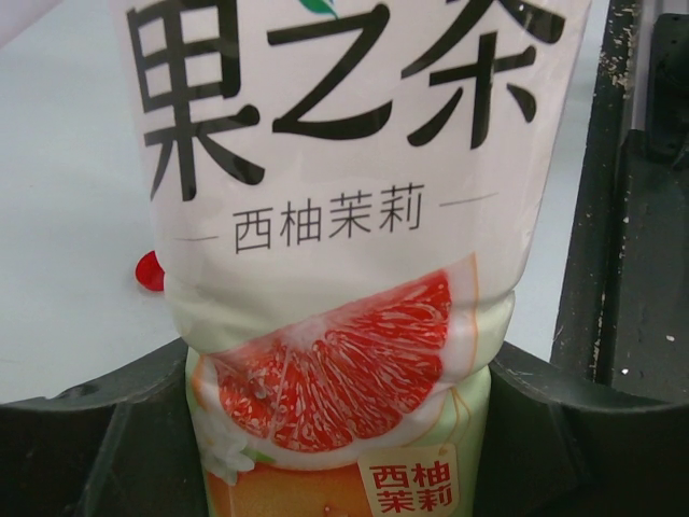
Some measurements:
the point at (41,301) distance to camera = 0.323 metres
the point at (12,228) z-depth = 0.368 metres
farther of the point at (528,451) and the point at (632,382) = The point at (632,382)
